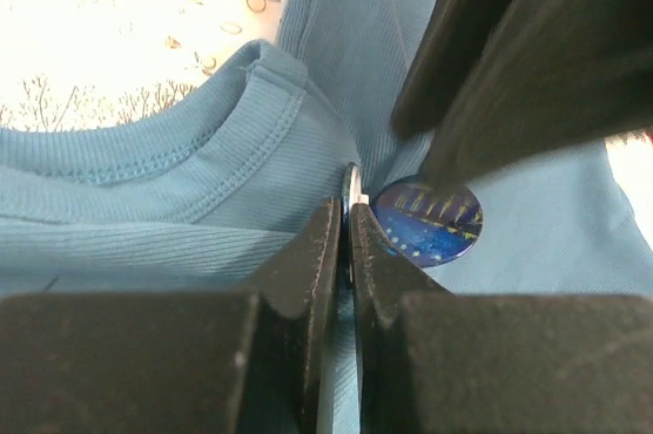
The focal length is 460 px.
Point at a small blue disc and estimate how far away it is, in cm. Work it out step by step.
Position in the image: (431, 228)
Edges: (412, 177), (450, 261)
Size in the image = √((450 − 412)² + (261 − 177)²) = 92 px
Physical size ≈ 3.4 cm
Distance from the camera = focal length × physical size / size in the image = 460 × 3.4 / 92 = 17.0 cm
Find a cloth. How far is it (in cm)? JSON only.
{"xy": [177, 198], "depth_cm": 14.0}
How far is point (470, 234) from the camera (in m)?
0.168
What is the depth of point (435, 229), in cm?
16.6
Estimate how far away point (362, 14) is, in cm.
20.1
